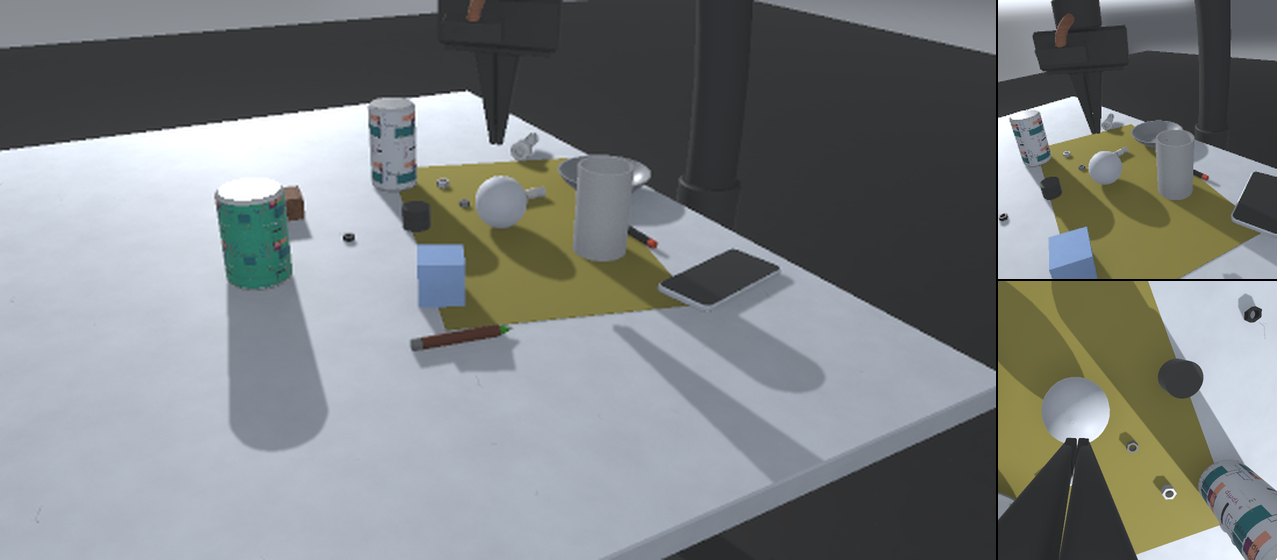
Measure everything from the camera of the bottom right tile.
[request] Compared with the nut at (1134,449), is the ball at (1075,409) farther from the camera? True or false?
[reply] False.
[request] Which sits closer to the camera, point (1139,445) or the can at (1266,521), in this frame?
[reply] The can at (1266,521).
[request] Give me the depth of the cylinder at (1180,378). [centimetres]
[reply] 23.7 cm.
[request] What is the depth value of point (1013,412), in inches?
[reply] 9.6 in.
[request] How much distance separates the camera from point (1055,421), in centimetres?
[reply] 19.2 cm.
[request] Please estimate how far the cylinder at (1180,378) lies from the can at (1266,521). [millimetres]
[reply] 143 mm.
